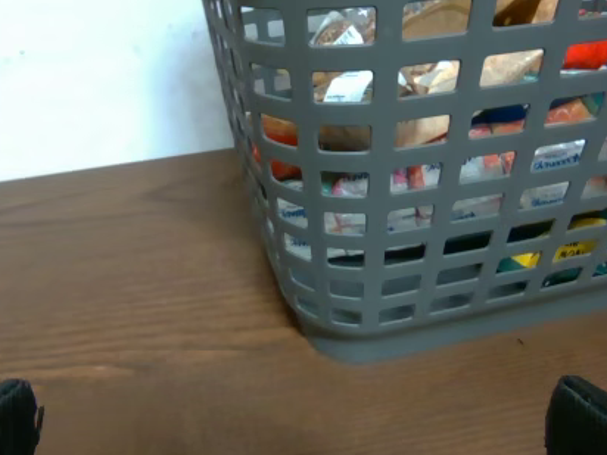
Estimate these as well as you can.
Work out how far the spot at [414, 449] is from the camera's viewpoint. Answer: 26.3 cm
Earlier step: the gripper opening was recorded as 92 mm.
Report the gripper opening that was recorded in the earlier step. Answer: The recorded gripper opening was 92 mm.
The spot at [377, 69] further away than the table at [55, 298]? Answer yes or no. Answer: No
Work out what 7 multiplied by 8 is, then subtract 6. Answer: It equals 50.
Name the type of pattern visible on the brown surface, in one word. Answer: Woodgrain
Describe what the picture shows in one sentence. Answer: A grey plastic basket filled with assorted packaged items sits on a brown wooden surface near a white wall, with dark gripper tips visible at the lower left and right edges.
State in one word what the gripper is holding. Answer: Nothing
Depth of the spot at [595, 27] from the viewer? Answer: 19.8 cm
